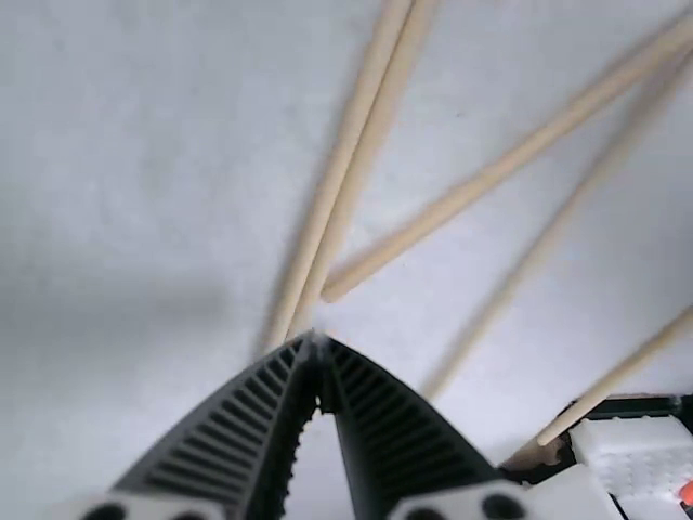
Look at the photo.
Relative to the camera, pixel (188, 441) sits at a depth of 9cm.
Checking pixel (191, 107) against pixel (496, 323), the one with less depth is pixel (191, 107).
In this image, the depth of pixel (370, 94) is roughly 13cm.
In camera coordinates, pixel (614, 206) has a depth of 16cm.
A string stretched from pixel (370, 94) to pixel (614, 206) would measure 9cm.
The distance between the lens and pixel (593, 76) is 14cm.
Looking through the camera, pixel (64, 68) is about 12cm away.
